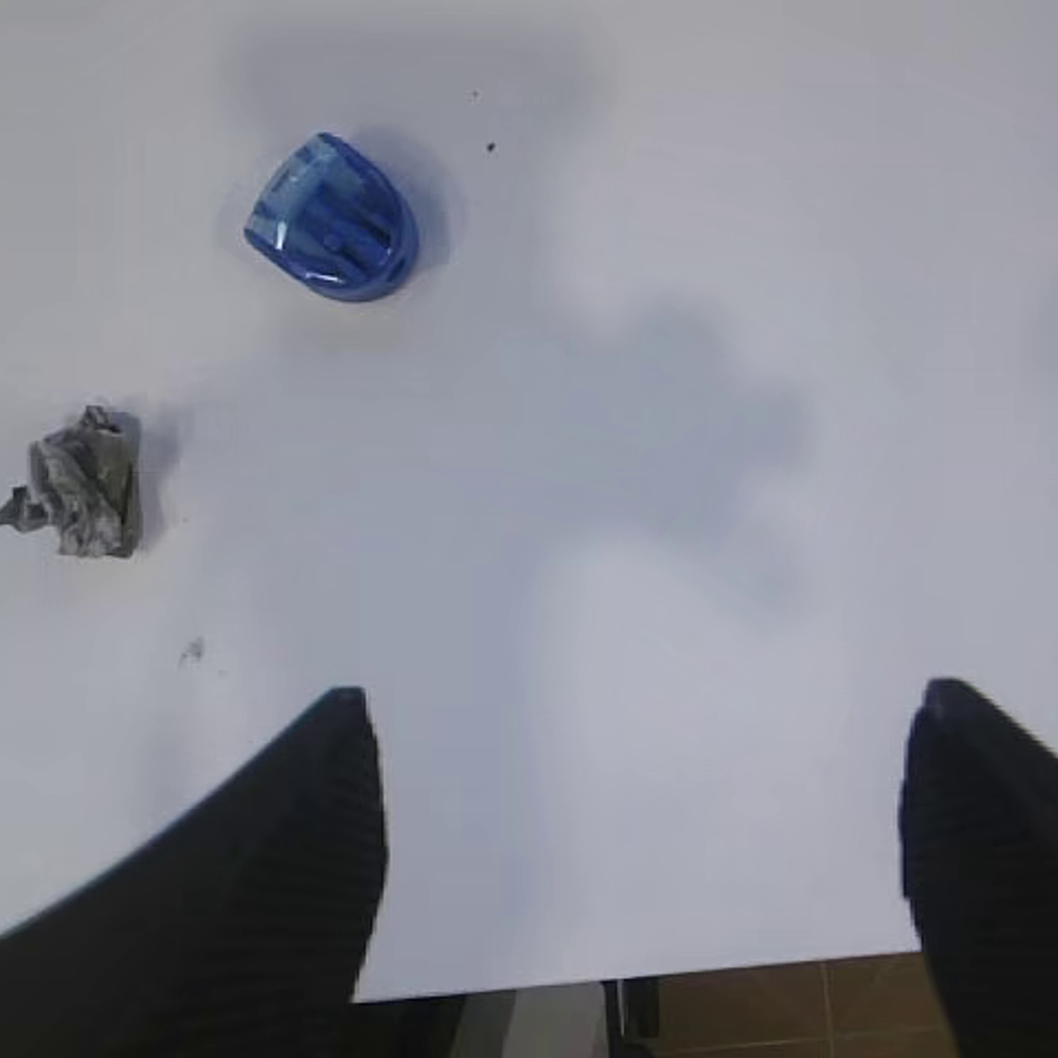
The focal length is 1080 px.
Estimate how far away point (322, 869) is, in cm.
9.9
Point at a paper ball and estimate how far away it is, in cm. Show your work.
Pixel: (80, 481)
Opposite edges: (59, 545), (120, 413)
Size in pixels = sqrt((120 - 59)^2 + (545 - 413)^2) = 145 px
Real size: about 4.0 cm
Depth = focal length * real size / size in pixels = 1080 * 4.0 / 145 = 29.8 cm
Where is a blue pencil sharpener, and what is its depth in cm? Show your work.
Pixel: (336, 217)
Opposite edges: (273, 175), (409, 277)
Size in pixels = sqrt((409 - 273)^2 + (277 - 175)^2) = 170 px
Real size: about 4.2 cm
Depth = focal length * real size / size in pixels = 1080 * 4.2 / 170 = 26.7 cm
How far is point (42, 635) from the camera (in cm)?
29.3
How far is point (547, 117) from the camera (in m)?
0.296
